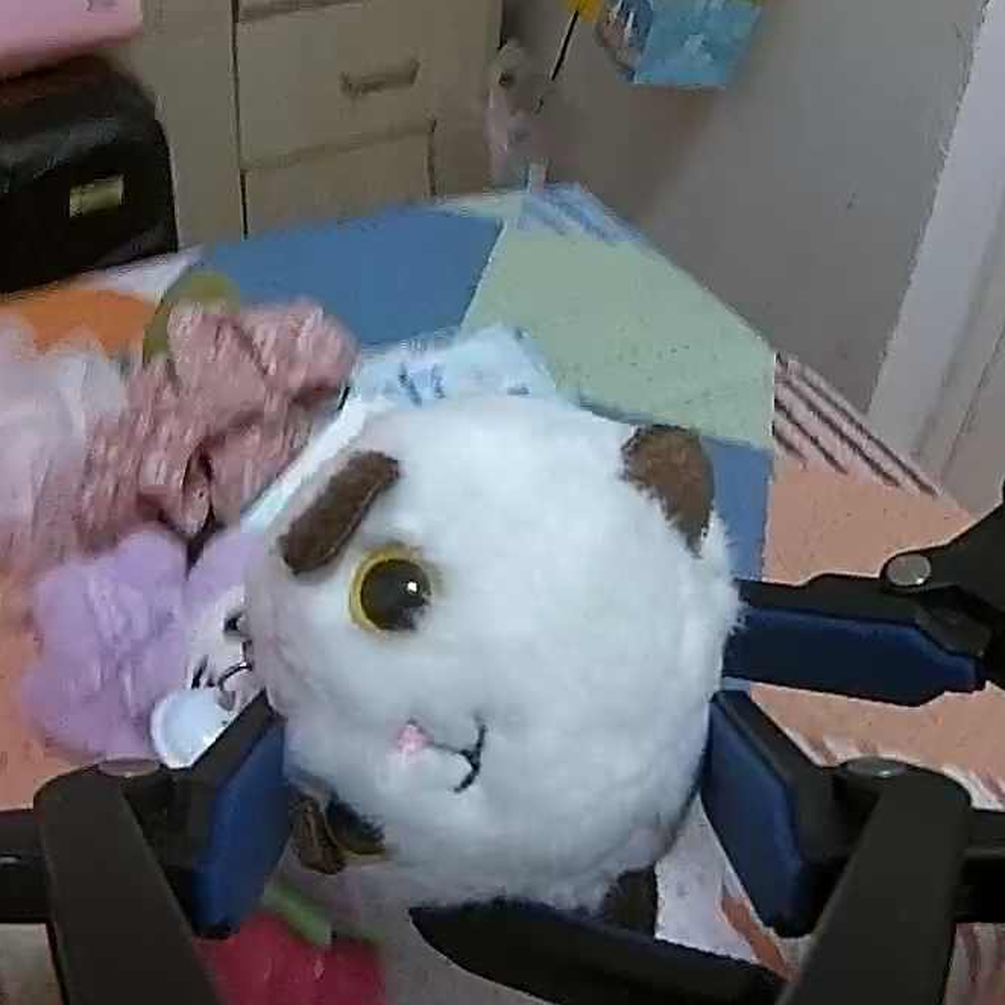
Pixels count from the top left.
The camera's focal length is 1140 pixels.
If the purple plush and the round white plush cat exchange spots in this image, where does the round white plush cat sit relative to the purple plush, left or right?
left
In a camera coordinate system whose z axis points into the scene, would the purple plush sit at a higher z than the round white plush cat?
yes
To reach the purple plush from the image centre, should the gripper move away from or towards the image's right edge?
away from
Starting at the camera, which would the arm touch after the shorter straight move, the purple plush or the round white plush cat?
the round white plush cat
